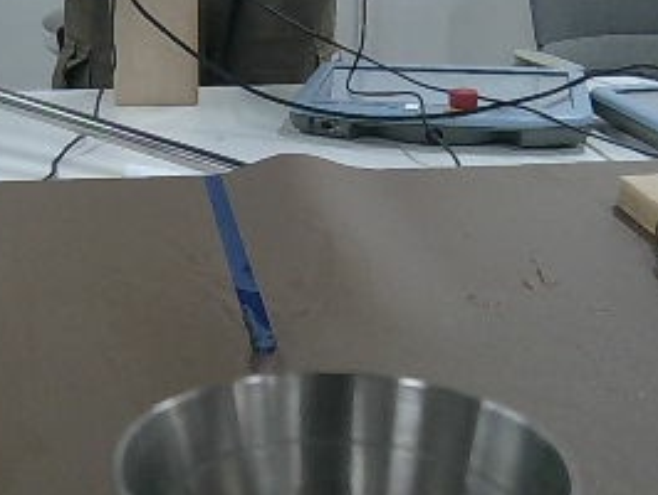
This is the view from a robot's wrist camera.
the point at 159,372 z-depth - 440 millimetres
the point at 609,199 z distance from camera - 651 millimetres
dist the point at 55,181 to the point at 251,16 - 977 millimetres
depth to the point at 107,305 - 497 millimetres
